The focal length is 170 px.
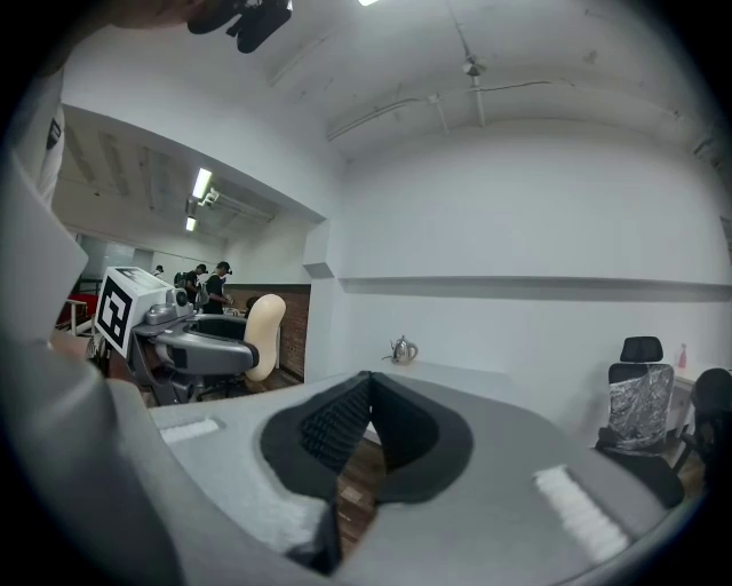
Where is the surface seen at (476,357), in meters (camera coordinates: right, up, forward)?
(0.831, -0.549, 1.182)

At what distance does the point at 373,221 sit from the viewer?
1699 millimetres

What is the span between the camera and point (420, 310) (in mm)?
1477

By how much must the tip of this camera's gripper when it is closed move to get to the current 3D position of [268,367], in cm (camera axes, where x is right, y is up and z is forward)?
(-10.0, -3.2, 5.2)

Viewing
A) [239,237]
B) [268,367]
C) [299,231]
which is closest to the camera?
[268,367]

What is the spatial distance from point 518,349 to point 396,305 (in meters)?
1.082

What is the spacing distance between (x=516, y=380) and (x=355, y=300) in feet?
5.391

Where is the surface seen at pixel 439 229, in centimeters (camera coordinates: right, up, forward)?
(57.1, 47.6, 132.9)

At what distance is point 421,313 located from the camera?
4.817 feet

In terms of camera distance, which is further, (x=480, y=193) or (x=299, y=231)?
(x=299, y=231)

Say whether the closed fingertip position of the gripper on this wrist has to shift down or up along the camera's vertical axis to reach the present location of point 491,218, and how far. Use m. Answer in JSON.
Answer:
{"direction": "up", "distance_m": 0.584}

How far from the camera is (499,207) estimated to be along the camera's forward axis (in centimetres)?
109.1

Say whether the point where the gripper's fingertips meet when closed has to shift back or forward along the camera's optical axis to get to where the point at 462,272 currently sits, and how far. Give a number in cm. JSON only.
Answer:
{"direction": "forward", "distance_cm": 108.3}

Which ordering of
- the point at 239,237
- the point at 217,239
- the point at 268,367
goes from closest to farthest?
the point at 268,367
the point at 239,237
the point at 217,239

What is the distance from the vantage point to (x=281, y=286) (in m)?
2.753

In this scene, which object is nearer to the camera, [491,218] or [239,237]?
[491,218]

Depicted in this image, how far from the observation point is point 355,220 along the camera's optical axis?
72.19 inches

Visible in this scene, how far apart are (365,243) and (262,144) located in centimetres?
132.5

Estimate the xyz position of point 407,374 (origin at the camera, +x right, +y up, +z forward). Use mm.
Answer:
(256, -593, 1093)

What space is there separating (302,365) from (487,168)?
3.091 m

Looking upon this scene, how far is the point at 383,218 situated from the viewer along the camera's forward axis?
1.637 meters

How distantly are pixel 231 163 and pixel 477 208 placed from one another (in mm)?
1919

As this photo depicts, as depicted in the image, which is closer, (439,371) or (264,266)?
(439,371)

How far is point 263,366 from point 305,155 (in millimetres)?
2072

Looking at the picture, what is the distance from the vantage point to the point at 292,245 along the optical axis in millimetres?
2615

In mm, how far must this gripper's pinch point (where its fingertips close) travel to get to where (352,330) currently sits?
1783

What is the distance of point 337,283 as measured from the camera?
1872 mm
